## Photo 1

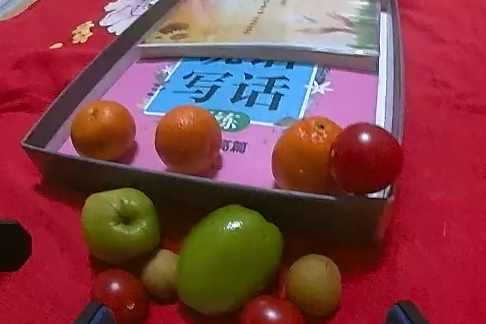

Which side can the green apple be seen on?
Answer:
Left
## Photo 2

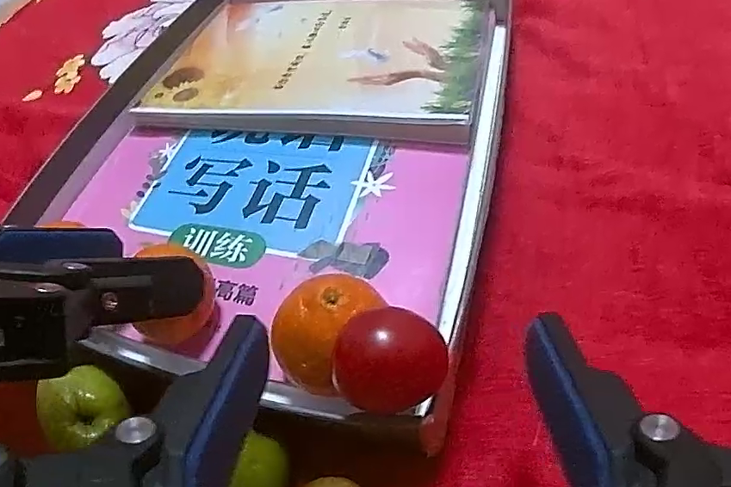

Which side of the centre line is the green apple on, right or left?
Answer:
Left
